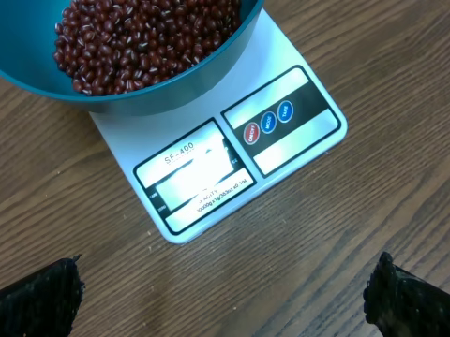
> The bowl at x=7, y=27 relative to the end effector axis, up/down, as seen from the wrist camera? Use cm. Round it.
up 7
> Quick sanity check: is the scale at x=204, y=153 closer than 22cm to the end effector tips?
Yes
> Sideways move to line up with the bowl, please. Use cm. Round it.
left 13
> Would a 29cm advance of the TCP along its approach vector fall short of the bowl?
No
